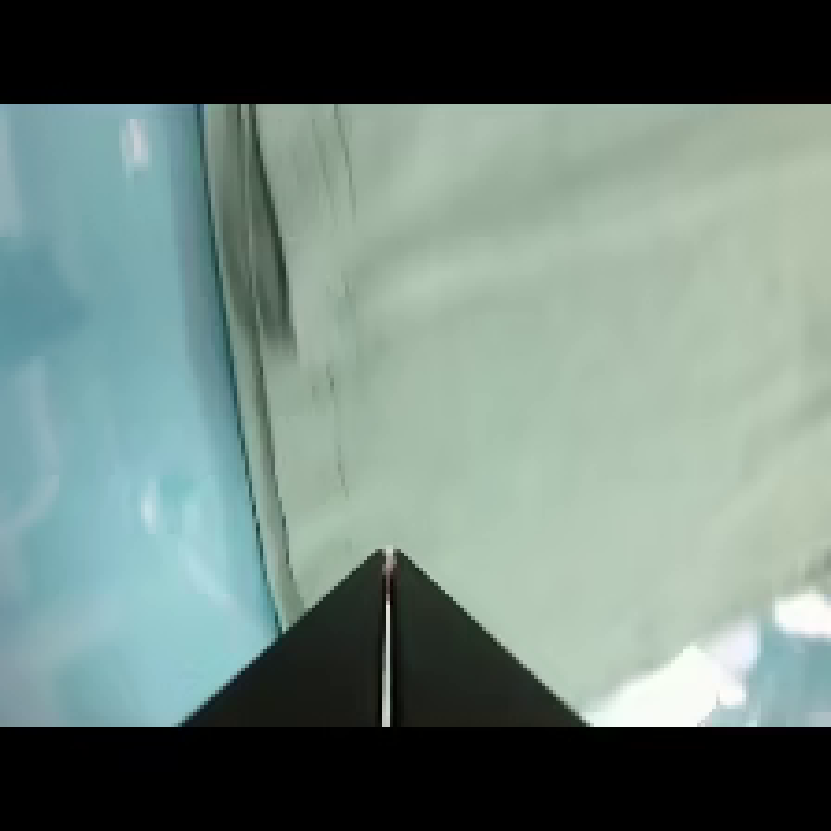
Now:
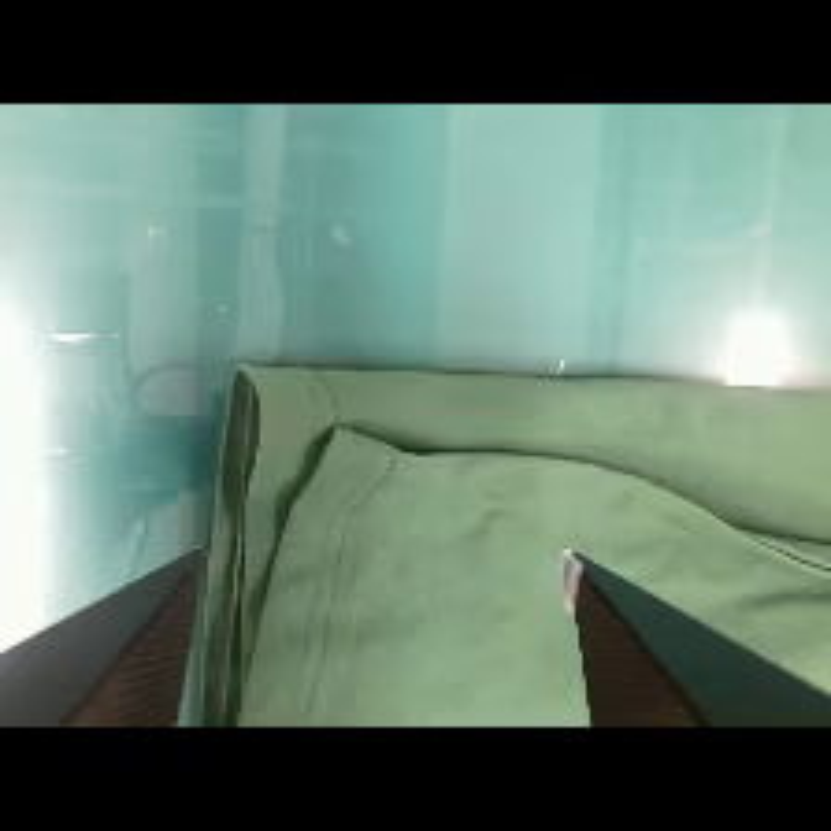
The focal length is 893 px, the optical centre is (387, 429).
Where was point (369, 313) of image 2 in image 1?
out of view
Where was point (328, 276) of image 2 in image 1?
out of view
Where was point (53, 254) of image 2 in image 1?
out of view
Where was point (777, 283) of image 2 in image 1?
out of view
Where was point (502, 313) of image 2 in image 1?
out of view
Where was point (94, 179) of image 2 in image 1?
out of view
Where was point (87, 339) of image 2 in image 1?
out of view
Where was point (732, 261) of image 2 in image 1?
out of view
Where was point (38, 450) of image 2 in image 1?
out of view
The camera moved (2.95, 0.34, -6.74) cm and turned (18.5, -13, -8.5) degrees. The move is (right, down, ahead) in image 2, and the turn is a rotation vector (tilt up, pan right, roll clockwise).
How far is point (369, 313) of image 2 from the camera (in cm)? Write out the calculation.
In image 1: out of view, so can't triangulate
Estimated depth ≈ 29.7 cm
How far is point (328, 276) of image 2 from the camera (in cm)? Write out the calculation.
In image 1: out of view, so can't triangulate
Estimated depth ≈ 29.1 cm
